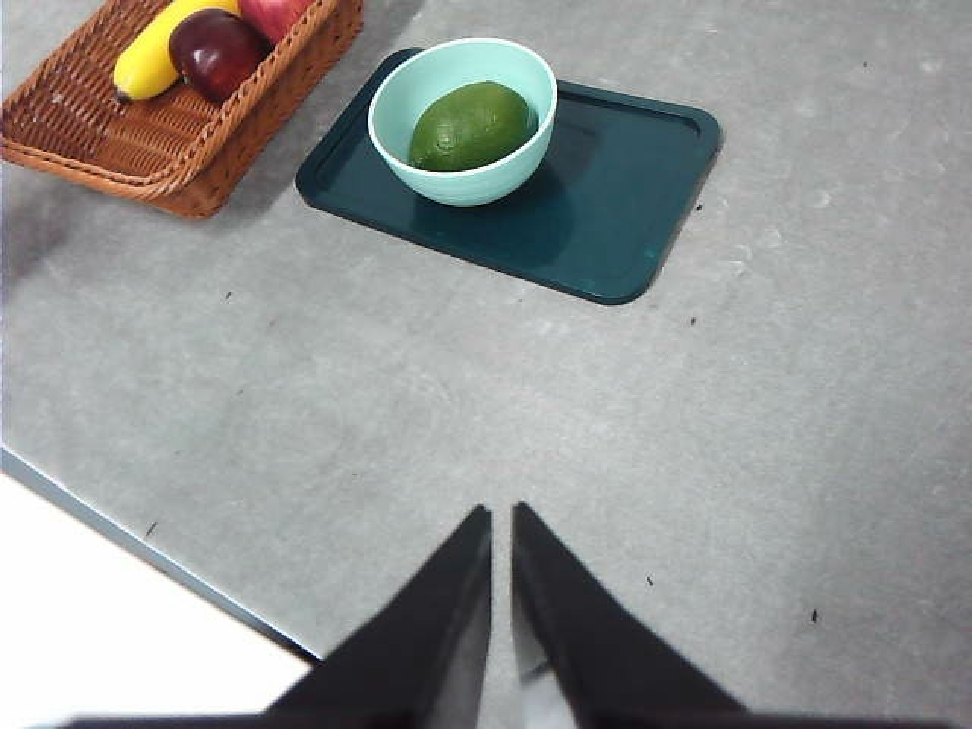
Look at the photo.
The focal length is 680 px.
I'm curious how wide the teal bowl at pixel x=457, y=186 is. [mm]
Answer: About 115mm, judging by the image.
